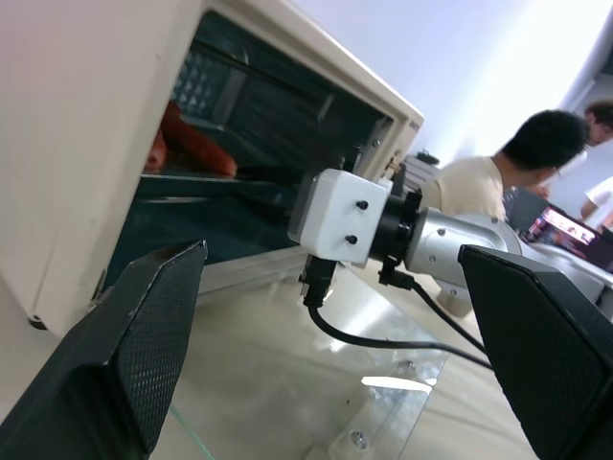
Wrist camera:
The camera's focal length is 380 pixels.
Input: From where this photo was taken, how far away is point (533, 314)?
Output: Roughly 0.07 m
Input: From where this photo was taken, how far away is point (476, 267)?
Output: Roughly 0.10 m
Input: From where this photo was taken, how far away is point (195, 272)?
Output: Roughly 0.09 m
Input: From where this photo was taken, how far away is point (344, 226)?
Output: Roughly 0.23 m
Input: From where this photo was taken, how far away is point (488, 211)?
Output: Roughly 1.08 m
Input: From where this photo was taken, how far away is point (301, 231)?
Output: Roughly 0.23 m
